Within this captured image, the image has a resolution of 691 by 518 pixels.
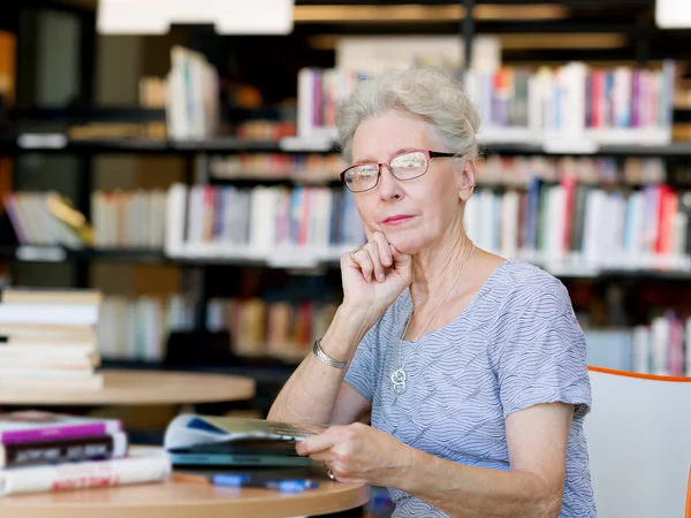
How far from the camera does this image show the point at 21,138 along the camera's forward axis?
4719mm

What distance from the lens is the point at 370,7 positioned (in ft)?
22.4

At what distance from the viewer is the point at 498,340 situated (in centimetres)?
165

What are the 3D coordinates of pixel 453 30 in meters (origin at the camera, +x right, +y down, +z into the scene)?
(0.67, -1.42, 6.53)

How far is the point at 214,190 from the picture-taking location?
4.62 m

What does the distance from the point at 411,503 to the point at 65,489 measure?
2.02 ft

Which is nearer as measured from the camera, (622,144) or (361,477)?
(361,477)

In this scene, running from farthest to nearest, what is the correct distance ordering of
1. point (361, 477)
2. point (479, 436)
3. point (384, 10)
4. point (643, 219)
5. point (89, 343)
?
point (384, 10), point (643, 219), point (89, 343), point (479, 436), point (361, 477)

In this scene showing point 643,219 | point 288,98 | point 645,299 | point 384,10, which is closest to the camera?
point 643,219

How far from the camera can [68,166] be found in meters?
7.20

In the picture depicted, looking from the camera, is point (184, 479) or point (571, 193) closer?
point (184, 479)

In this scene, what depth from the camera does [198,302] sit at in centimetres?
488

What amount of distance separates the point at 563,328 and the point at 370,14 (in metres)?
5.52

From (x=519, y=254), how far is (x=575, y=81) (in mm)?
743

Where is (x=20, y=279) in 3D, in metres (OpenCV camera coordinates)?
(-1.93, 0.12, 6.26)

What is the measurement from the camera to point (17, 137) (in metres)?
4.74

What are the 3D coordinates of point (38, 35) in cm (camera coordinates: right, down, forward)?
(-207, -151, 710)

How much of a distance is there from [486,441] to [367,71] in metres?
3.31

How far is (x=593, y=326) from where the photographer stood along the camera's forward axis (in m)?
5.66

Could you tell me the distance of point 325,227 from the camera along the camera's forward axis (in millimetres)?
4477

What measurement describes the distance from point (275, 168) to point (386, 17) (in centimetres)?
121

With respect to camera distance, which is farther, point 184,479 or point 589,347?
point 589,347

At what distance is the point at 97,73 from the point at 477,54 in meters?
3.13
